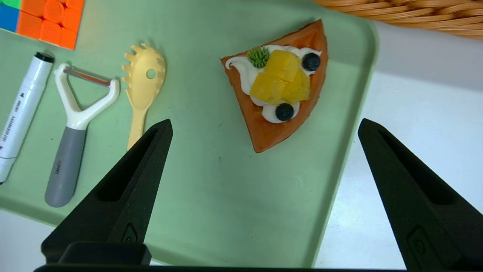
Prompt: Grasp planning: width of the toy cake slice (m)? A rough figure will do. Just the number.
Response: 0.07

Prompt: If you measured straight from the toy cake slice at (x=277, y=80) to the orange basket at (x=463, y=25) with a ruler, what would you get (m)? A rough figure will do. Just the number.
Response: 0.16

